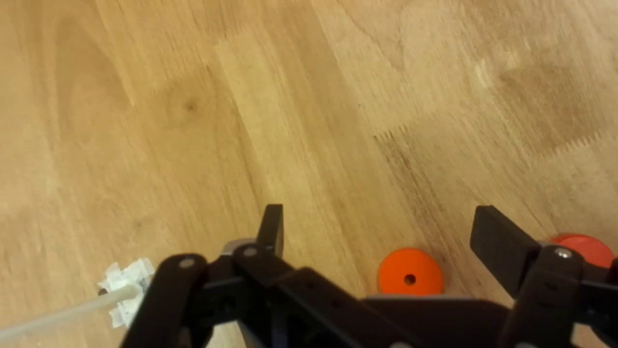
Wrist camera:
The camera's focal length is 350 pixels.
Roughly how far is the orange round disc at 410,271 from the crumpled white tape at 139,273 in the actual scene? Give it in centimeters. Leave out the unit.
18.7
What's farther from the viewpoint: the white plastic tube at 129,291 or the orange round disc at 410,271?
white plastic tube
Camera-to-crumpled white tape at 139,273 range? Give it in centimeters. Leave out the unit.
25.3
